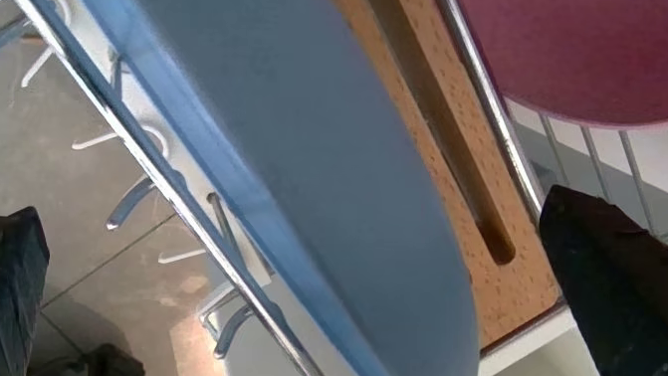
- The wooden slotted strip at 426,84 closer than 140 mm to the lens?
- No.
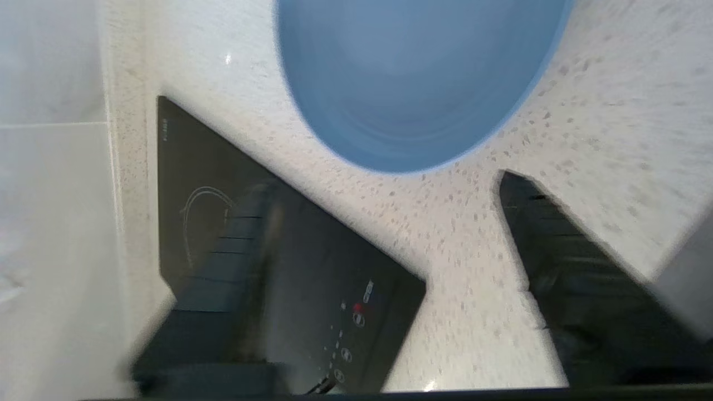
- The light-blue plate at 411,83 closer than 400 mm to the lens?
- Yes.
